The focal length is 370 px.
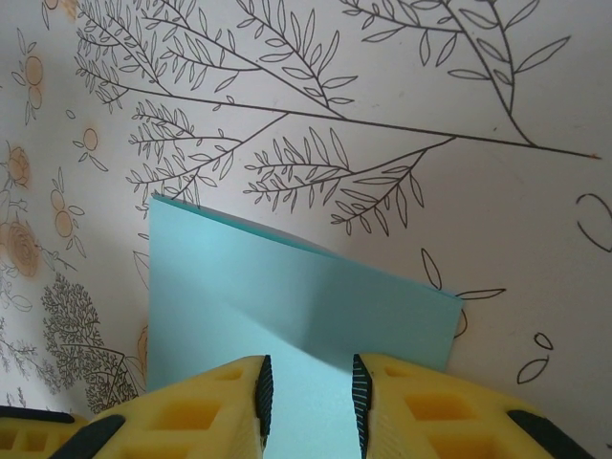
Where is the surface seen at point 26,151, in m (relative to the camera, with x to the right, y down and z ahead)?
(-0.122, -0.034, 0.159)

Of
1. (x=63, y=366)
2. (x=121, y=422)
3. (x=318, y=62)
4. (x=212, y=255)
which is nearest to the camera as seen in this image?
(x=121, y=422)

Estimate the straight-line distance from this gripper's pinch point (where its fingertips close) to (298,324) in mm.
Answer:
13

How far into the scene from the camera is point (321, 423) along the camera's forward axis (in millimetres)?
103

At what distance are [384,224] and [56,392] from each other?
0.630ft

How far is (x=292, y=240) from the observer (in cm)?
9.8

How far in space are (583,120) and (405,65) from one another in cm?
3.4

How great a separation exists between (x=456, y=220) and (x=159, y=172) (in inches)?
3.58

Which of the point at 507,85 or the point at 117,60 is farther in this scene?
the point at 117,60

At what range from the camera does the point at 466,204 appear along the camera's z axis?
7.6 cm

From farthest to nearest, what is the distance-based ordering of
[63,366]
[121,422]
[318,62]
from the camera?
1. [63,366]
2. [318,62]
3. [121,422]

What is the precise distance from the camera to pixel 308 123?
90mm

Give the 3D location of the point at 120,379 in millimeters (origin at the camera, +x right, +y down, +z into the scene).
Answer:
(-77, 62, 152)

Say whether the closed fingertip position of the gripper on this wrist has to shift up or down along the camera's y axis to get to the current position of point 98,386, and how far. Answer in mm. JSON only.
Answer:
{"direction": "down", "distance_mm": 34}

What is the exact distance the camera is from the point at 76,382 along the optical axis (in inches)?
6.77

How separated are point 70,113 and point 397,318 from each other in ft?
0.452

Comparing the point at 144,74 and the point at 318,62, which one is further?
the point at 144,74

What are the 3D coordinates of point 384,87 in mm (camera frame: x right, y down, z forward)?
(16, -30, 80)

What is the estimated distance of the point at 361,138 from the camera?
84 mm

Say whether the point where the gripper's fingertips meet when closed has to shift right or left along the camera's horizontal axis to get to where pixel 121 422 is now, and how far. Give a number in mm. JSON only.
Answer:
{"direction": "left", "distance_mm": 32}

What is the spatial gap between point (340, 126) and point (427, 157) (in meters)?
0.021

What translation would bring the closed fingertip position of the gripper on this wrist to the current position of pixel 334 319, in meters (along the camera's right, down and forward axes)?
(0.005, -0.013, 0.001)

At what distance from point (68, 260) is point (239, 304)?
94 mm

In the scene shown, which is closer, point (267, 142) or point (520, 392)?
point (520, 392)

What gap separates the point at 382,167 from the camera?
0.273 ft

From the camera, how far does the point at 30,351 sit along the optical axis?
0.191 metres

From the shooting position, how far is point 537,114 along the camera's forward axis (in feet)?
0.220
